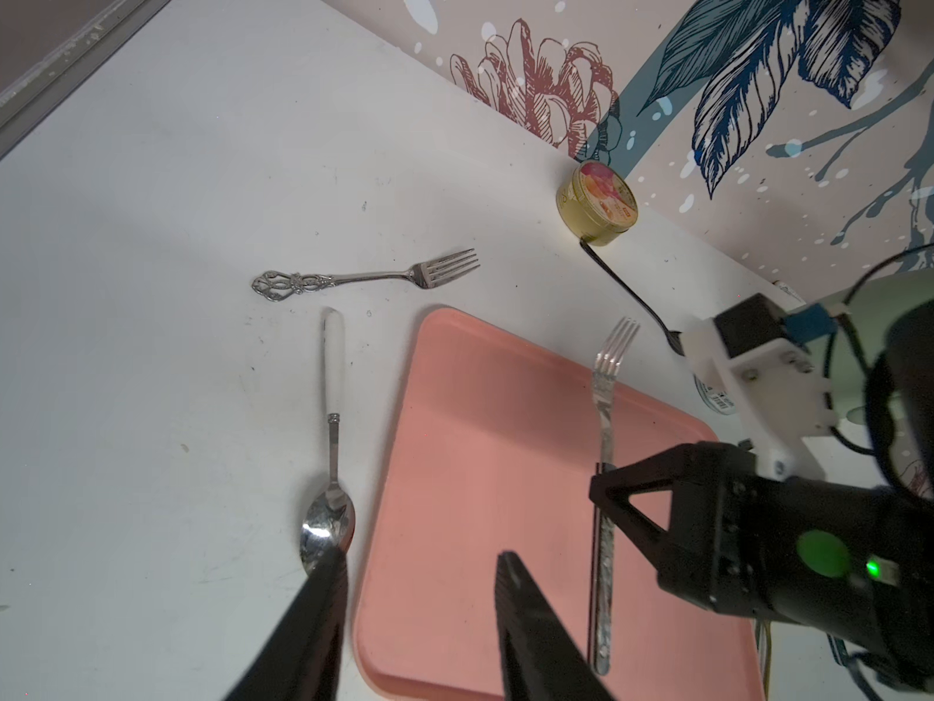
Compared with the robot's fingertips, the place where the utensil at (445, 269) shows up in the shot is higher.
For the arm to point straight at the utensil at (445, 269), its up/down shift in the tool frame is 29 millimeters down.
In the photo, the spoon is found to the left of the gripper.
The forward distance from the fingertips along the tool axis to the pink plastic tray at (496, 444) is 204 millimeters.
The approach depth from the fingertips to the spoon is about 126 millimeters.
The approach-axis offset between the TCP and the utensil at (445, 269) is 322 millimeters.
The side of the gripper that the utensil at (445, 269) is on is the right.
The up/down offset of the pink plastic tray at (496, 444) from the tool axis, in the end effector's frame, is 139 millimeters down.
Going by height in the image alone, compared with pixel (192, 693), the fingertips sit higher.
